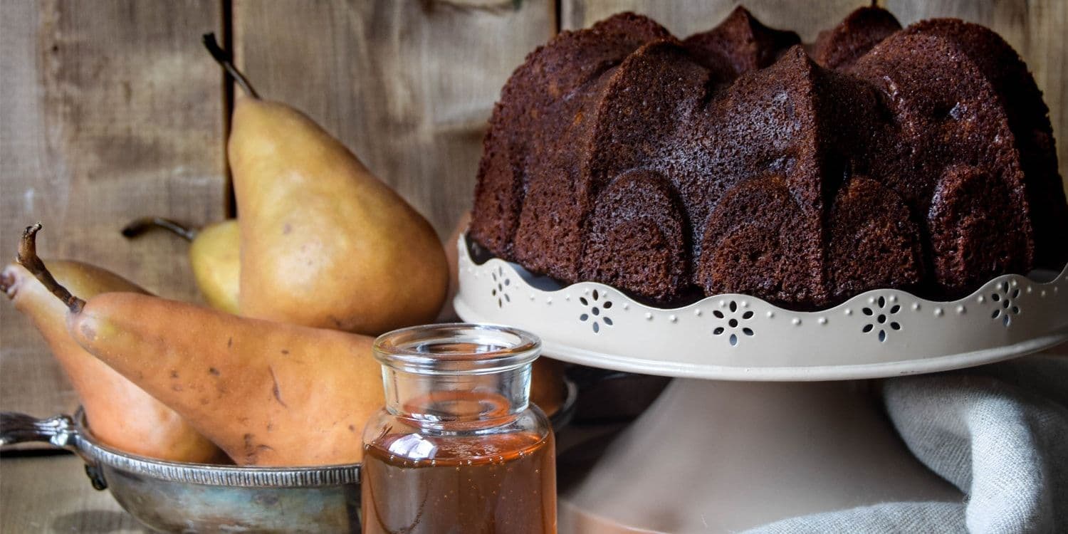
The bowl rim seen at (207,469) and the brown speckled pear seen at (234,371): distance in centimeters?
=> Roughly 3.6 centimeters
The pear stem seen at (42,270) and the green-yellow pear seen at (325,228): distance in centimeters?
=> Roughly 11.5 centimeters
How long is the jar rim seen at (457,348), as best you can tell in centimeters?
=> Roughly 5.3 centimeters
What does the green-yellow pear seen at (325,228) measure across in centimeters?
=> Roughly 7.2 centimeters
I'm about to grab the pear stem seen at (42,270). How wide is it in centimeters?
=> Roughly 0.5 centimeters
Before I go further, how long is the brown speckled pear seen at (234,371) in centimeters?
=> Roughly 13.4 centimeters
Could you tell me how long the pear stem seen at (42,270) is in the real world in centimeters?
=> Roughly 3.1 centimeters
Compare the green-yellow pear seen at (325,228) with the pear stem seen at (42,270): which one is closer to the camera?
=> The pear stem
